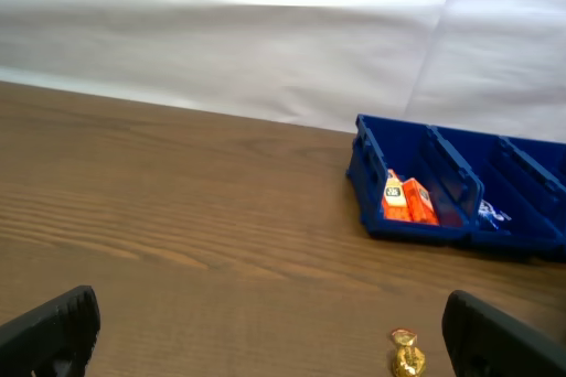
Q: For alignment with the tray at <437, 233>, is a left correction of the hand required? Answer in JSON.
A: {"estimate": false}
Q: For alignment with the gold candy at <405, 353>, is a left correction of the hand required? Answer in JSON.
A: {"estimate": false}
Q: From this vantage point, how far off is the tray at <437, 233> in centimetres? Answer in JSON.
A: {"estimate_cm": 36.4}
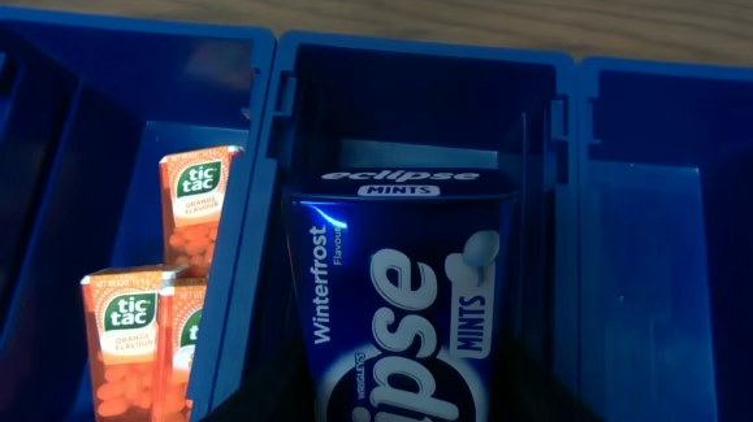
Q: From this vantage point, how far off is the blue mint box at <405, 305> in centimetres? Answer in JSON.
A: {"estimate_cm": 6.3}
